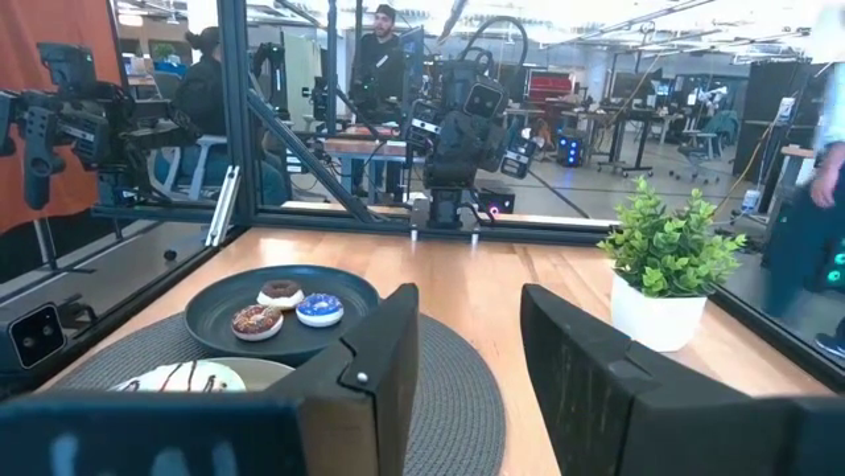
* **the dark plate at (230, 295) sideways correction:** 229 mm to the left.
* **fingertip approach distance the dark plate:** 335 mm.
